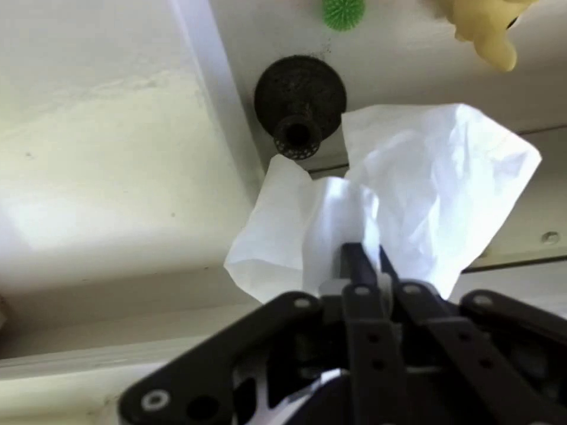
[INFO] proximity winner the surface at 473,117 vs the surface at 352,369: the surface at 352,369
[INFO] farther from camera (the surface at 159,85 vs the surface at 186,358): the surface at 159,85
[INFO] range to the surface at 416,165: 16.5 cm
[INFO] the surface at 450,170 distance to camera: 16.4 cm
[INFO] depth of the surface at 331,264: 16.3 cm
